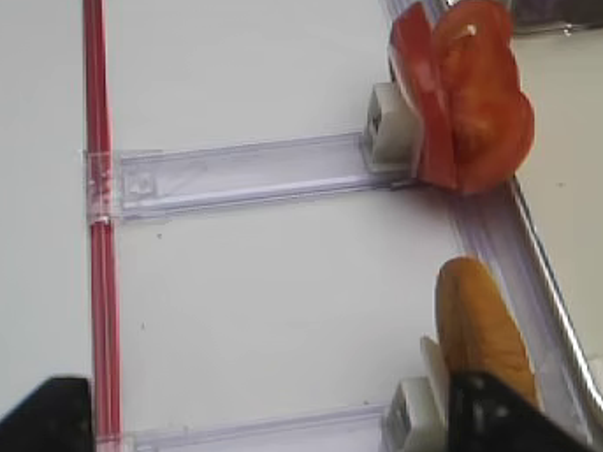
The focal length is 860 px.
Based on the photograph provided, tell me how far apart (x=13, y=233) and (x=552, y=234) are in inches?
9.56

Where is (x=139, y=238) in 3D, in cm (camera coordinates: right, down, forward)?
(-7.4, 0.6, 38.9)

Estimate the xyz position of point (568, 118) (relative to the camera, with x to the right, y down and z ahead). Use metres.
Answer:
(0.130, -0.052, 0.428)

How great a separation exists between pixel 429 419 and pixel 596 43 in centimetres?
27.6

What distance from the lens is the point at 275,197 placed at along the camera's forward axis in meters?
0.405

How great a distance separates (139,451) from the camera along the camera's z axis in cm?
33.2

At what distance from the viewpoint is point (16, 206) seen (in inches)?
15.55

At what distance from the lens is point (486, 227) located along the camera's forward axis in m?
0.395

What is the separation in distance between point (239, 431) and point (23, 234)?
0.137 meters

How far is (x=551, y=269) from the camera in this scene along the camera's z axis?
0.366m

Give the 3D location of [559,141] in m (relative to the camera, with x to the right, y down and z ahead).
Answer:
(0.124, -0.040, 0.420)

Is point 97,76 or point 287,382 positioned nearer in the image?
point 287,382

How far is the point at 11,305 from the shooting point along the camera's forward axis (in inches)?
14.42

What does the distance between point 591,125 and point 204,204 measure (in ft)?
0.628

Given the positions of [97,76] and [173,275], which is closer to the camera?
[173,275]

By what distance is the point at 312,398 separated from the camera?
34.8 cm

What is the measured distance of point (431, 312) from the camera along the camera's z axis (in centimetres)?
37.2

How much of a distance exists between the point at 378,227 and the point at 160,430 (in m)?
0.135

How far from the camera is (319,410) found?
34.5cm

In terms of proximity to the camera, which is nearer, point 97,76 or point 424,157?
point 424,157
